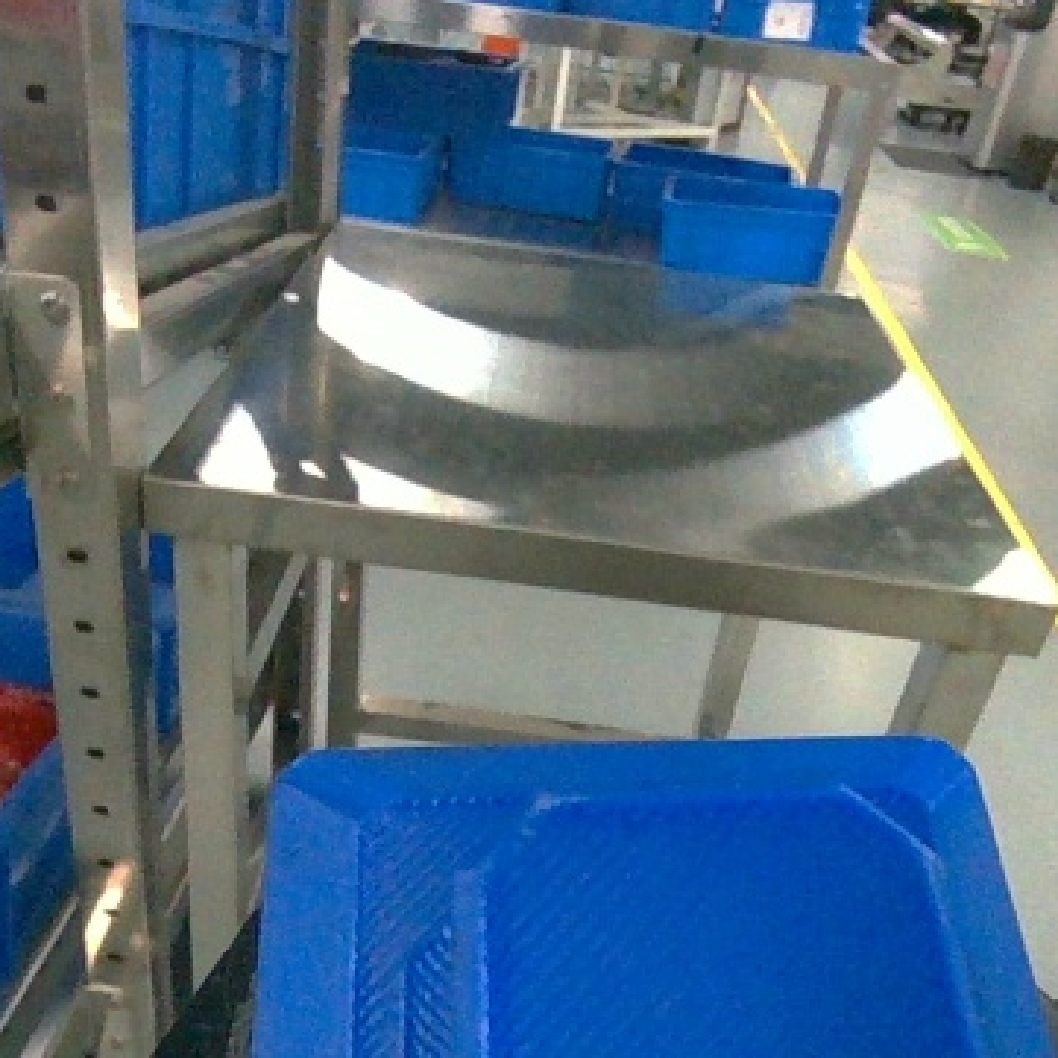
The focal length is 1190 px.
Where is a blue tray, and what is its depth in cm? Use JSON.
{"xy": [687, 1050], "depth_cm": 6.4}
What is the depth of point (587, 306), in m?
1.088
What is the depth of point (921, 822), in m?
0.069
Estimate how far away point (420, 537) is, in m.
0.701
